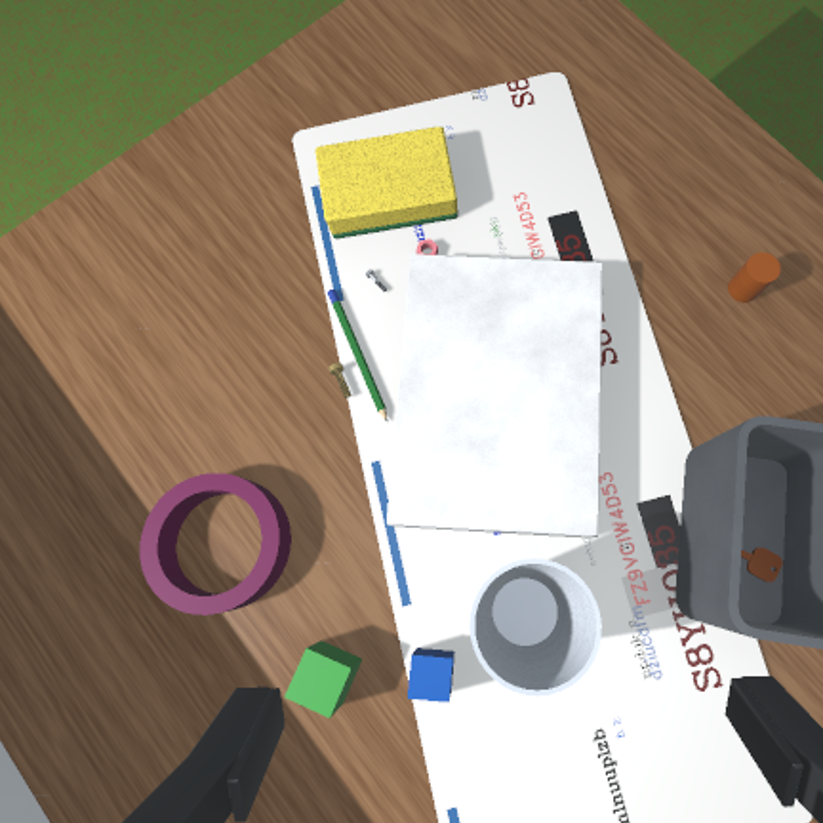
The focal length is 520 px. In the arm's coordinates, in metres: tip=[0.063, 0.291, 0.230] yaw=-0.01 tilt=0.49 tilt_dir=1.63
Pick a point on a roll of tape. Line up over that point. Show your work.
Roll of tape: at (170, 524)
Going straight down, the gripper lands at: (491, 604)
Error right in the picture ≈ -0.239 m
Error up in the picture ≈ 0.061 m
Picture right, in the arm's axes = (cos(yaw), sin(yaw)) = (cos(-0.01), sin(-0.01)) = (1.000, -0.010)
Picture up, in the arm's axes = (-sin(yaw), cos(yaw)) = (0.010, 1.000)
Move = error right × picture right + error up × picture up = -0.239 × (1.000, -0.010) + 0.061 × (0.010, 1.000) = (-0.238, 0.063) m
New position = tip + move = (0.063, 0.291) + (-0.238, 0.063) = (-0.175, 0.354) m
Length of the move = √((-0.238)² + 0.063²) = 0.246 m
Already lined up (within 0.02 m)? 0.246 ≥ 0.02, so no
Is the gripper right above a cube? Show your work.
Cube: at (322, 679)
Going straight down, the gripper lands at: (491, 604)
Error right in the picture ≈ -0.114 m
Error up in the picture ≈ -0.045 m
Picture right, in the arm's axes = (cos(yaw), sin(yaw)) = (cos(-0.01), sin(-0.01)) = (1.000, -0.010)
Picture up, in the arm's axes = (-sin(yaw), cos(yaw)) = (0.010, 1.000)
Move = error right × picture right + error up × picture up = -0.114 × (1.000, -0.010) + (-0.045) × (0.010, 1.000) = (-0.114, -0.044) m
New position = tip + move = (0.063, 0.291) + (-0.114, -0.044) = (-0.051, 0.247) m
Length of the move = √((-0.114)² + (-0.044)²) = 0.122 m
Lined up (within 0.02 m)? 0.122 ≥ 0.02, so no
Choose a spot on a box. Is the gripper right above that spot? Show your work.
Box: at (500, 397)
Going straight down, the gripper lands at: (491, 604)
Error right in the picture ≈ 0.010 m
Error up in the picture ≈ 0.149 m
Picture right, in the arm's axes = (cos(yaw), sin(yaw)) = (cos(-0.01), sin(-0.01)) = (1.000, -0.010)
Picture up, in the arm's axes = (-sin(yaw), cos(yaw)) = (0.010, 1.000)
Move = error right × picture right + error up × picture up = 0.010 × (1.000, -0.010) + 0.149 × (0.010, 1.000) = (0.011, 0.149) m
New position = tip + move = (0.063, 0.291) + (0.011, 0.149) = (0.074, 0.440) m
Length of the move = √(0.011² + 0.149²) = 0.149 m
Lined up (within 0.02 m)? 0.149 ≥ 0.02, so no
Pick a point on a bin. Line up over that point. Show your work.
Bin: at (785, 519)
Going straight down, the gripper lands at: (491, 604)
Error right in the picture ≈ 0.221 m
Error up in the picture ≈ 0.058 m
Picture right, in the arm's axes = (cos(yaw), sin(yaw)) = (cos(-0.01), sin(-0.01)) = (1.000, -0.010)
Picture up, in the arm's axes = (-sin(yaw), cos(yaw)) = (0.010, 1.000)
Move = error right × picture right + error up × picture up = 0.221 × (1.000, -0.010) + 0.058 × (0.010, 1.000) = (0.222, 0.056) m
New position = tip + move = (0.063, 0.291) + (0.222, 0.056) = (0.285, 0.347) m
Length of the move = √(0.222² + 0.056²) = 0.229 m
Already lined up (within 0.02 m)? 0.229 ≥ 0.02, so no
